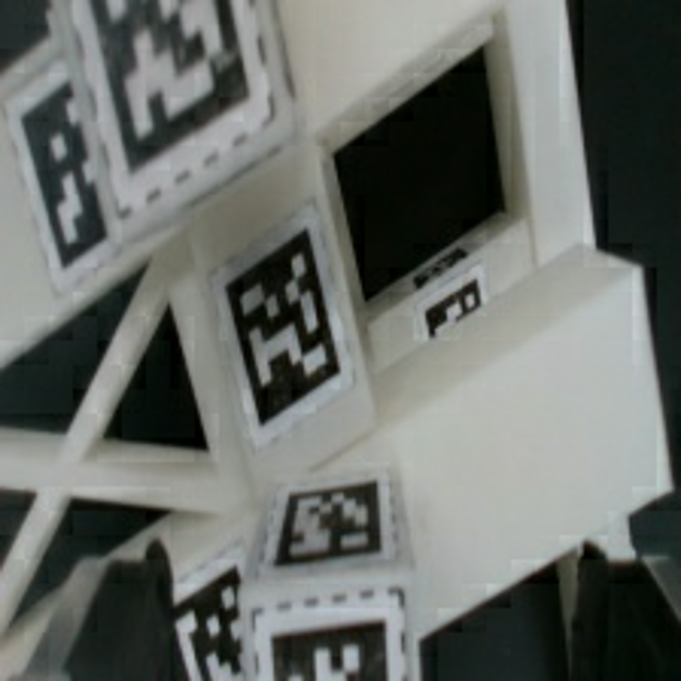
What's the camera's distance to the spot at [120, 475]? Use a full sentence.
The spot at [120, 475] sits 11.6 cm from the camera.
what depth is the spot at [606, 500] at
Use a full sentence.
The distance between the camera and the spot at [606, 500] comes out to 10.6 cm.
So how far away from us is the spot at [238, 411] in this picture? Use a full sentence.
In camera coordinates, the spot at [238, 411] has a depth of 10.6 cm.
Quick check: how far is the spot at [190, 481] from the spot at [606, 500]? Use a full sentence.
The straight-line distance between the spot at [190, 481] and the spot at [606, 500] is 9.5 cm.
does the spot at [576, 144] sit closer to the lens than the spot at [196, 114] does
(Y/N)
N
